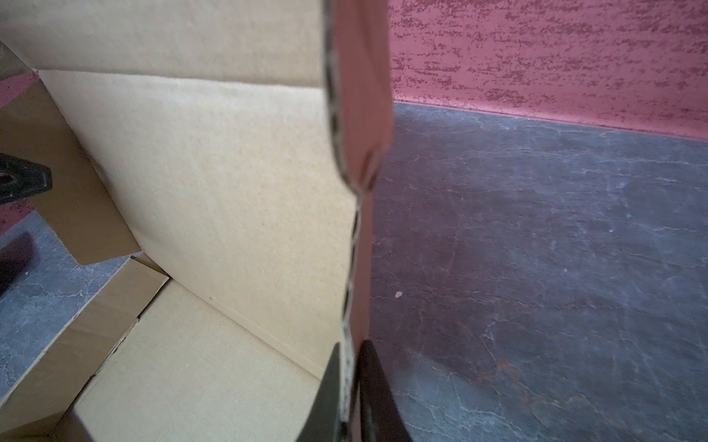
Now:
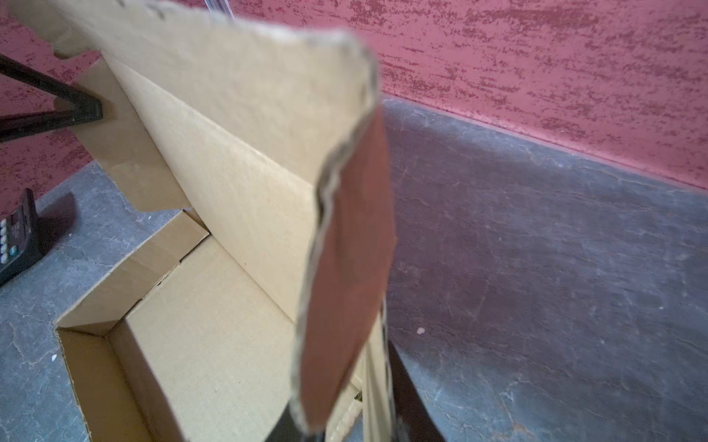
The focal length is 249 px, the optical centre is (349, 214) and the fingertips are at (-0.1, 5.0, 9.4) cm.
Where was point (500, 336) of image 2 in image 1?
[473, 284]
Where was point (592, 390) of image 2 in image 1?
[563, 314]
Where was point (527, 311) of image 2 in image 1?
[495, 257]
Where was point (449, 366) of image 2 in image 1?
[429, 321]
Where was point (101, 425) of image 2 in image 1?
out of view
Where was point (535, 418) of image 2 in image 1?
[515, 351]
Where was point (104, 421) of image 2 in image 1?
out of view
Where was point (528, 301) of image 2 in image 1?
[495, 248]
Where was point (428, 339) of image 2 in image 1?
[406, 300]
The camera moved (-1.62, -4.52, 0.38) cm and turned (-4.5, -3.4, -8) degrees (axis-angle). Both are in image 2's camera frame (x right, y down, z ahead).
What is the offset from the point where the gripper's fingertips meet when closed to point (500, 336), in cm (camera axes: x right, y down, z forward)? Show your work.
Same point in image 1: (473, 284)
Lens distortion: small
Without the rotation = (473, 284) rotated by (4.5, 3.4, 8) degrees = (479, 283)
Disparity in y = 283 − 336 = -53 px
Pixels from centre = 283 − 214 = 69 px
Depth = (focal length × move down − pixels from centre × move ahead) / disparity = (249 × (-4.52) − 69 × 0.38) / (-53) = (-1125.48 − 26.22) / (-53) = -1151.7 / (-53) = 21.7 cm
Right of the camera ≈ 13.2 cm
Down from the camera ≈ 10.0 cm
From the fingertips = (right, down, depth) − fingertips = (13.2, 10.0, 21.7) − (-0.1, 5.0, 9.4) = (13.3, 5.0, 12.3) cm
Between the fingers? no
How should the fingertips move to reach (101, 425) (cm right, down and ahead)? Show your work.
Same point in image 1: out of view, so can't triangulate
Depth ≈ 20.3 cm
Right of the camera ≈ -20.3 cm
Down from the camera ≈ 16.2 cm
From the fingertips = (right, down, depth) − fingertips = (-20.3, 16.2, 20.3) − (-0.1, 5.0, 9.4) = (-20.2, 11.2, 10.9) cm
Between the fingers? no
